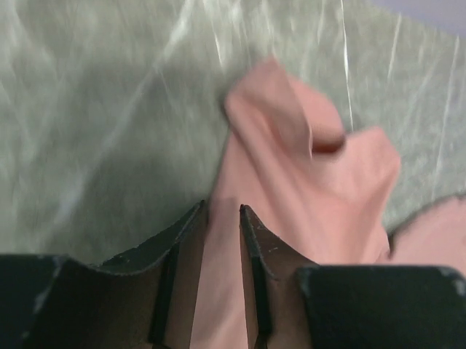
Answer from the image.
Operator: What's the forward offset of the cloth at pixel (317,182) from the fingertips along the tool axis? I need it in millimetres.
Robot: The along-axis distance from the fingertips to the cloth at pixel (317,182) works out to 35 millimetres.
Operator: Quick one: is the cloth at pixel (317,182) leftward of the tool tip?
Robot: nope
